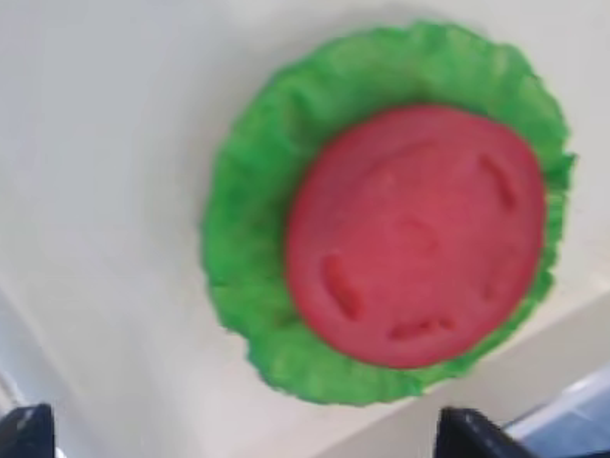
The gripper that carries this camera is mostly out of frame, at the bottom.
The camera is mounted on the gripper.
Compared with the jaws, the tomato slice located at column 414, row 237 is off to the right.
